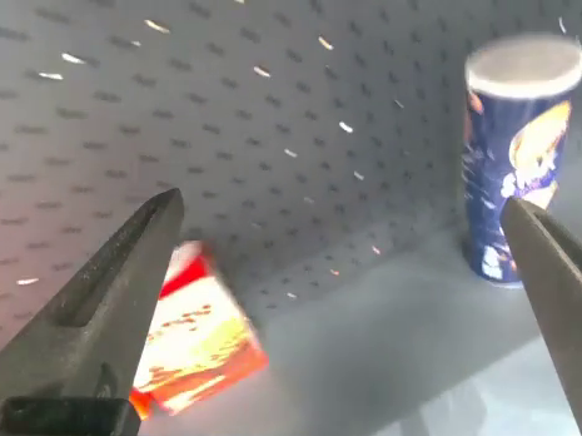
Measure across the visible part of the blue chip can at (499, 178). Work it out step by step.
True size ≈ 20.7 cm
Edges: (478, 274), (532, 36)
Size in pixels = √((532 - 478)² + (274 - 36)²) = 244 px
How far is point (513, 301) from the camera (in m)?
0.375
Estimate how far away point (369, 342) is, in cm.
38.1
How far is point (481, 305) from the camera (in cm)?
38.2
